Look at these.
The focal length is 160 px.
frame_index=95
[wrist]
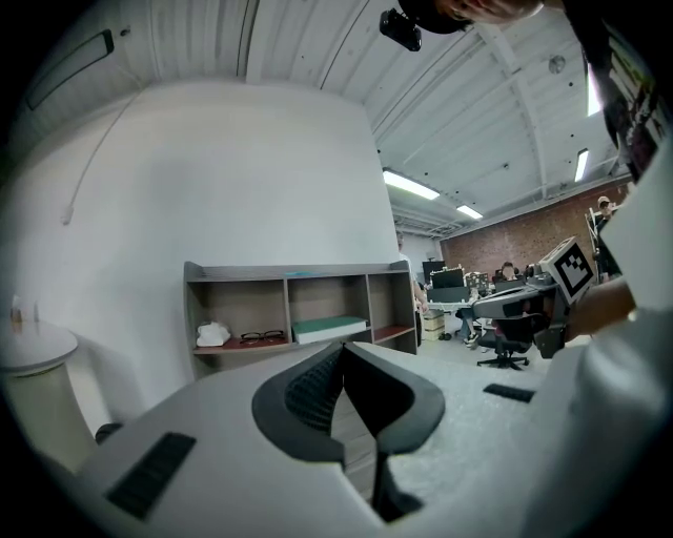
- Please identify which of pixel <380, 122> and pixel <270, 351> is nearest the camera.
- Pixel <270, 351>
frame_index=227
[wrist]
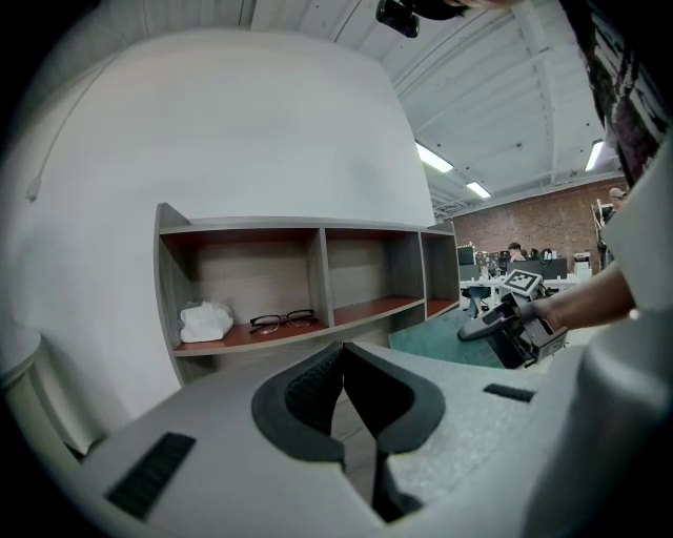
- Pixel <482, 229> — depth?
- 371.4 centimeters
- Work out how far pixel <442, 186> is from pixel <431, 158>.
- 193.6 centimeters
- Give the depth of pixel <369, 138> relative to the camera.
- 54.9 centimeters
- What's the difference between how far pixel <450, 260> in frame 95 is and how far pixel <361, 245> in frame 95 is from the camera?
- 385.7 centimeters
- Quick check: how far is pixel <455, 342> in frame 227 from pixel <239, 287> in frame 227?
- 47.4 centimeters
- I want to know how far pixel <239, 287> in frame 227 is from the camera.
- 34.9 centimeters
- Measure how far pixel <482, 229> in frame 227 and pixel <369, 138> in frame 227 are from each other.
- 525.3 centimeters
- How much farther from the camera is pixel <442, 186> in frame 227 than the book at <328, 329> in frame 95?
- 252.6 centimeters
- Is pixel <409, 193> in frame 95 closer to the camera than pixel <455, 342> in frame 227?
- Nope
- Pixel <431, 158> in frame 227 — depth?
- 157.2 centimeters
